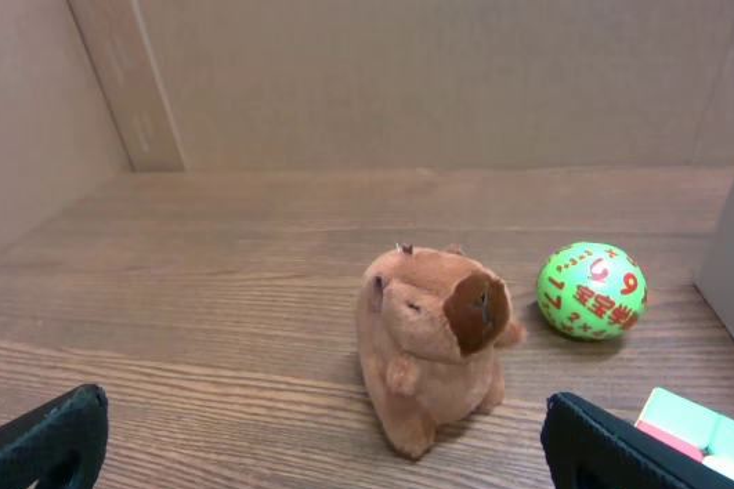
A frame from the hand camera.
### Is the green ball rightward of where the gripper currently is? Yes or no?
yes

### Should the jaws be shifted right to match up with the colourful cube? Yes or no?
yes

### Is the brown plush animal to the gripper's left or to its right? Tell me briefly.
It's right for the brown plush animal.

### I'd like the distance from the camera to the green ball. Tell me briefly.
27.8 centimetres or so.

### If the end effector travels 3.7 centimetres straight along where it's pointed, does it stop short of the colourful cube? Yes or no?
yes

### How far in front of the end effector tip, along its axis, is the brown plush animal? Tell me briefly.
Roughly 10.2 centimetres.

